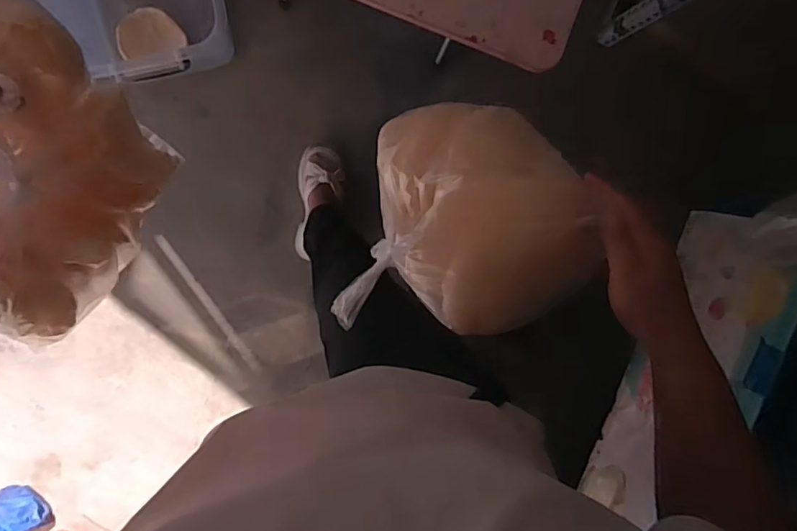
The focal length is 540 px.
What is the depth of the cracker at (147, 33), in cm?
111.8
